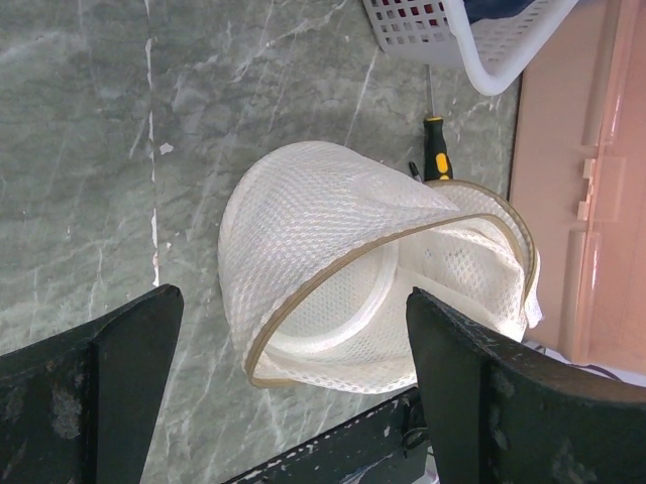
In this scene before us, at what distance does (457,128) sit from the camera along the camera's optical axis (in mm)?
475

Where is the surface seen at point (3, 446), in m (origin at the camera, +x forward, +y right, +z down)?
(0.062, -0.047, 0.030)

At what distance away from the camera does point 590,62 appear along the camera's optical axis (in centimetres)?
47.6

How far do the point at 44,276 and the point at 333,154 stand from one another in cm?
19.0

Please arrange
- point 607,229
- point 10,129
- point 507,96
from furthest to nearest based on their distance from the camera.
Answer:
point 507,96 → point 607,229 → point 10,129

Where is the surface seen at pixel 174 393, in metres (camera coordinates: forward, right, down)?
(0.296, -0.103, 0.105)

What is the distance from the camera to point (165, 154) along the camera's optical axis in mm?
266

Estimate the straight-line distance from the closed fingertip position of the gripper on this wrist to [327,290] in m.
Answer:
0.213

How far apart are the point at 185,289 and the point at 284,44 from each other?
0.187 metres

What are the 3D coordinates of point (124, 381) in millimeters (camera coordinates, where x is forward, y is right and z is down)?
(103, -48, 34)

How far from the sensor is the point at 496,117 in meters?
0.528

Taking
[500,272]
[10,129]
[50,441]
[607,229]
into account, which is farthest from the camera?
[607,229]

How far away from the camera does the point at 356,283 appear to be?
373mm

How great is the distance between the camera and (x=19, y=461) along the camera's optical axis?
0.216 feet

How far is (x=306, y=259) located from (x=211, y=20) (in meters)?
0.178

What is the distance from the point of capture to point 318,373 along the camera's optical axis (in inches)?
9.41

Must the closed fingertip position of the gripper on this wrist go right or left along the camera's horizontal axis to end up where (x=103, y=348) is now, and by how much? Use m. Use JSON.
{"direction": "left", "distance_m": 0.037}

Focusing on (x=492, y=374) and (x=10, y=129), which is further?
(x=10, y=129)

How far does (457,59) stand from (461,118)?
186 mm

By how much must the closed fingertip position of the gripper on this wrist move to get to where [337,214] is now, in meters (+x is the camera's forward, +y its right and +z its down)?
(0.071, 0.018, -0.032)

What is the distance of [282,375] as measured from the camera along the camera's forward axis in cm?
22.9

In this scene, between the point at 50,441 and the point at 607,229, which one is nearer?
the point at 50,441

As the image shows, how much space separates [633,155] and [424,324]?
1.511 feet

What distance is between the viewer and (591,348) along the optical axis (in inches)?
20.28

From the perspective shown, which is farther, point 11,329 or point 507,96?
point 507,96

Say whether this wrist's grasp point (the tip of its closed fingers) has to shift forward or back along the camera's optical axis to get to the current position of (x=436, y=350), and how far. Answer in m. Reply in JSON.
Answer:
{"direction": "back", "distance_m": 0.036}

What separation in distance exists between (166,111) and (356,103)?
0.168 meters
